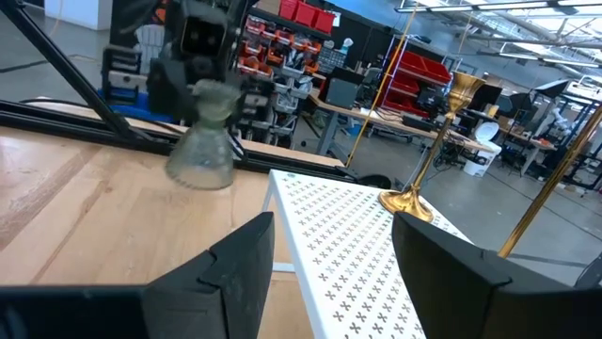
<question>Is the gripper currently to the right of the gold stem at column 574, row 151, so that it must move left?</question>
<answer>No.</answer>
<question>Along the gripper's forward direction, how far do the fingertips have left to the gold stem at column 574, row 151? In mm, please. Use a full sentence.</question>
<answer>The forward distance from the fingertips along the approach axis to the gold stem at column 574, row 151 is 102 mm.</answer>
